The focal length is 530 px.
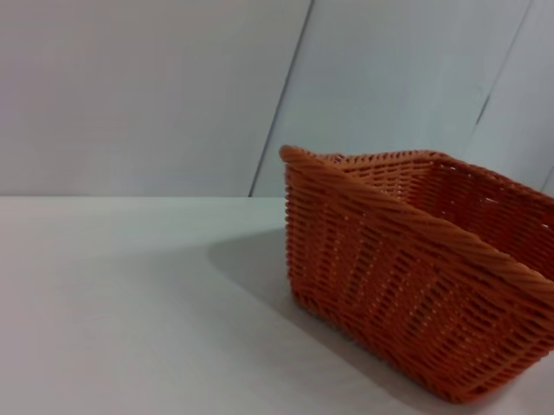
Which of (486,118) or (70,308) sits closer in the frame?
(70,308)

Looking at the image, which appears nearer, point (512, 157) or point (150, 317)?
point (150, 317)

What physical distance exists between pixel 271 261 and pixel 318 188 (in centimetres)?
14.2

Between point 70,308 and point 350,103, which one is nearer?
point 70,308

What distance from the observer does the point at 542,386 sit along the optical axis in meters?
0.446

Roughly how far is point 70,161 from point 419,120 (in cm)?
45.1

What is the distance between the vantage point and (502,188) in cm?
55.9

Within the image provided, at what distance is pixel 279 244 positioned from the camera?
0.540 m

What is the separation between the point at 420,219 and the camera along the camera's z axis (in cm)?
32.7

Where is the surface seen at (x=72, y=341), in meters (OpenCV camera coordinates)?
(-0.121, 0.080, 0.324)

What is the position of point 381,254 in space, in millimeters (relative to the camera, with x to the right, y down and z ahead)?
(75, 31, 359)

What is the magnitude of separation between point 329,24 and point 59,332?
1.307 feet

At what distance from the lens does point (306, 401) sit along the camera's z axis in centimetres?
33.8

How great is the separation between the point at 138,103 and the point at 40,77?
0.282 ft

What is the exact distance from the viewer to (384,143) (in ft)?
2.281

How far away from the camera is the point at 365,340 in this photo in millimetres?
404

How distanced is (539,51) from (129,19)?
2.041 feet

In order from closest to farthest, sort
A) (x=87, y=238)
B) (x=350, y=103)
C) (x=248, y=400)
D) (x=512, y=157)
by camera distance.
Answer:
(x=248, y=400) < (x=87, y=238) < (x=350, y=103) < (x=512, y=157)

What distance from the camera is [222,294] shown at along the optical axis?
420mm

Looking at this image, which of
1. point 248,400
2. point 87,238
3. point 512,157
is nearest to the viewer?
point 248,400

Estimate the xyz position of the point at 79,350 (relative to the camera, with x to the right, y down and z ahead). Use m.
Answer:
(-0.115, 0.084, 0.318)

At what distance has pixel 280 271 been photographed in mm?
489

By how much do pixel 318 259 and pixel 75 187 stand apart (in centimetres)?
24.3
